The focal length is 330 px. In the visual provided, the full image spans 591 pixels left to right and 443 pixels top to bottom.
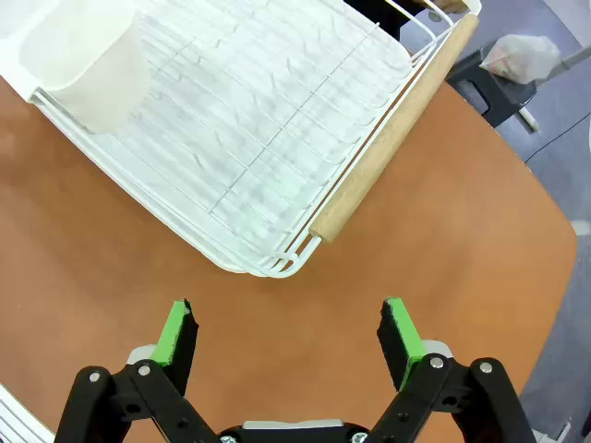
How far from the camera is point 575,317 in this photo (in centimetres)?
109.9

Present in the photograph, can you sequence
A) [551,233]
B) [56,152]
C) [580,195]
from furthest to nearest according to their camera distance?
[580,195], [551,233], [56,152]

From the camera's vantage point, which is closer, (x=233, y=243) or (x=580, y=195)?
(x=233, y=243)

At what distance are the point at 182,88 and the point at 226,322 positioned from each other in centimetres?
23.4

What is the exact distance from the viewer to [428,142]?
1.142ft

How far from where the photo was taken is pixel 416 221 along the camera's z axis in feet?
1.100

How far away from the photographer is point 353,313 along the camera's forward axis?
31.3 centimetres

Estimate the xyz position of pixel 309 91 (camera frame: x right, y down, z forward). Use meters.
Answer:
(0.014, -0.141, 0.326)

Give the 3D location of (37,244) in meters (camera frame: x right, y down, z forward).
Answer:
(-0.258, 0.016, 0.262)

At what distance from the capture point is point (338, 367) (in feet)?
1.000

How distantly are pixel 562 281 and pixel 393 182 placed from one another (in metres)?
0.325

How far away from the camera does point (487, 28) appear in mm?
1183

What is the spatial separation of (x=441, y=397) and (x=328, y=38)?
1.213ft

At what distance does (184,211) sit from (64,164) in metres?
0.142

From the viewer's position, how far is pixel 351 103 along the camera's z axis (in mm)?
332

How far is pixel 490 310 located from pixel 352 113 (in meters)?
0.281

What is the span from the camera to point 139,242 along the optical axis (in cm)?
28.4

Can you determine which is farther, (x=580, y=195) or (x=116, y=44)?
(x=580, y=195)

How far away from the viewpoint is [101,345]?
26.5 cm

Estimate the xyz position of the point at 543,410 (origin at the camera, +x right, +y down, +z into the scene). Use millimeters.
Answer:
(1109, 816, 1025)

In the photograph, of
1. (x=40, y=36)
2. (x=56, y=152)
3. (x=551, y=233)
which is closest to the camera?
(x=40, y=36)

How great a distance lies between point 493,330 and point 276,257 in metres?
0.282
